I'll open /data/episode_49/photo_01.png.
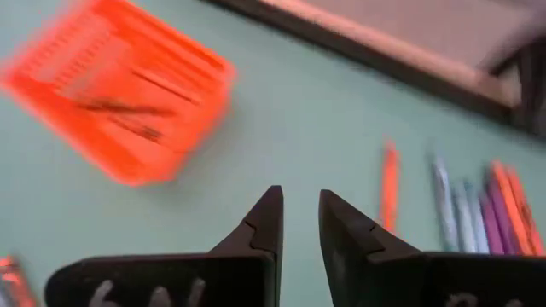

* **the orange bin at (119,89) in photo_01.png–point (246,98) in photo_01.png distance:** 128 mm
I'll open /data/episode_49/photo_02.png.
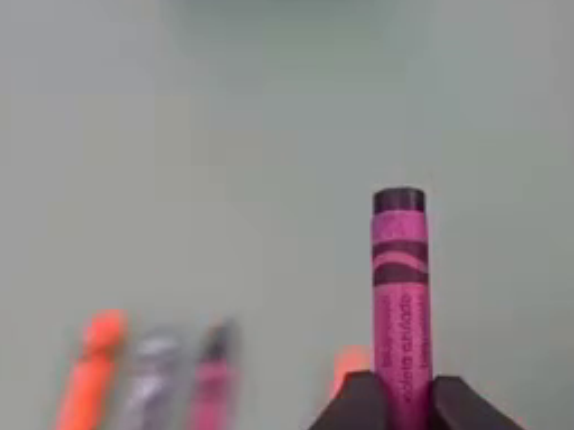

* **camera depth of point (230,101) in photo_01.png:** 268 mm
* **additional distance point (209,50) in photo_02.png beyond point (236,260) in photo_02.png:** 35 mm
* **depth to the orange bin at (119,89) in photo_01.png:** 274 mm
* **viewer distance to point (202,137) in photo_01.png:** 257 mm
